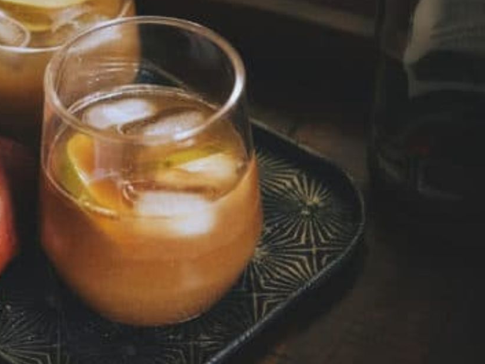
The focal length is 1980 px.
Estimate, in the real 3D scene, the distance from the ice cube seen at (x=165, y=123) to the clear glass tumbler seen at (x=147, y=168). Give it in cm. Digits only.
3.4
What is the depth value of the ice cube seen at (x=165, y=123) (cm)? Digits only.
75.0
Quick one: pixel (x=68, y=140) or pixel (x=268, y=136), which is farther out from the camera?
pixel (x=268, y=136)
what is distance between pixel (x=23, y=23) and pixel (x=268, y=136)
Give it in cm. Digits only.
12.2
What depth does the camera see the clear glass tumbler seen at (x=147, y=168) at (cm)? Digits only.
72.1
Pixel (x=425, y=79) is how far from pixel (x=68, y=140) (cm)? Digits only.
17.7
